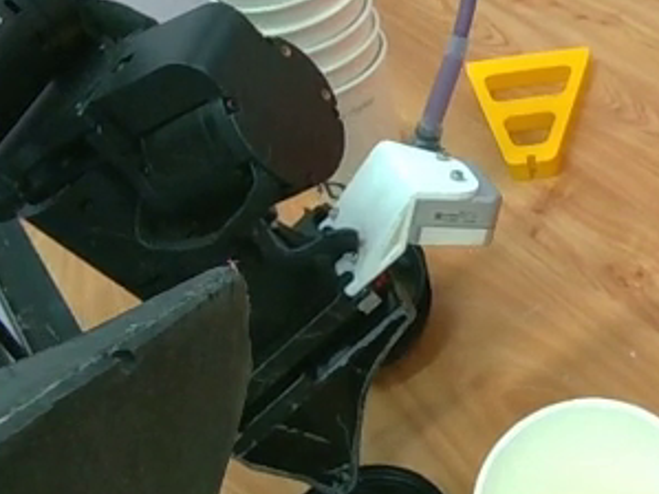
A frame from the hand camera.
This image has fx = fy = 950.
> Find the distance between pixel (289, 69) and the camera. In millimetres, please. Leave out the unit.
340
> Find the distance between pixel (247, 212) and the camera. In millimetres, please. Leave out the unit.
343
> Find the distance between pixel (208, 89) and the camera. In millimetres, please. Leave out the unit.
316
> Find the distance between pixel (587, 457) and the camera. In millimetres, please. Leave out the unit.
369
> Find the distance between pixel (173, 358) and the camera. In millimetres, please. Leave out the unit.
128
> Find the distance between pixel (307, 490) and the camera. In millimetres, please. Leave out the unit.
496
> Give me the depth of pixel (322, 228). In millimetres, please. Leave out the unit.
430
